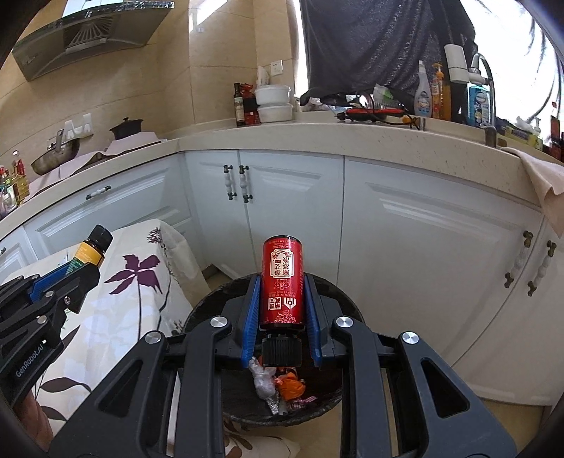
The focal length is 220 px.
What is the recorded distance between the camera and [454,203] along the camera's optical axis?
0.940 ft

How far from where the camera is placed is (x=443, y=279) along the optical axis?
34.8 centimetres

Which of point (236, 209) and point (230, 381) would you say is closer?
point (230, 381)

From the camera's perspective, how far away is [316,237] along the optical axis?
552mm

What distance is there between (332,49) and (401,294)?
111.1cm

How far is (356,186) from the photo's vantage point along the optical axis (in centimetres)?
41.9

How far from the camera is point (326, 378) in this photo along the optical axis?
29.0 cm

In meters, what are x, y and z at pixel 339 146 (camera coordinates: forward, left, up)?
(0.377, -0.106, 0.152)

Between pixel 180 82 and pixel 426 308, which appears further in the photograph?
pixel 180 82

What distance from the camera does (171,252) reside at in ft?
1.716

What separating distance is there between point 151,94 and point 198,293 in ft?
4.221

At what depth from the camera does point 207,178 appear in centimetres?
79.9

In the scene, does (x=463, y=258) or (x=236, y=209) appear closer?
(x=463, y=258)

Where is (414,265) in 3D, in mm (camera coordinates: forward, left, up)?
(391, -275, -81)

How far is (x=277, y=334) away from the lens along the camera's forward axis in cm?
9.8

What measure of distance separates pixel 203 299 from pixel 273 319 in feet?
0.921

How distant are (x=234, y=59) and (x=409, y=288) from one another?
1.295 metres
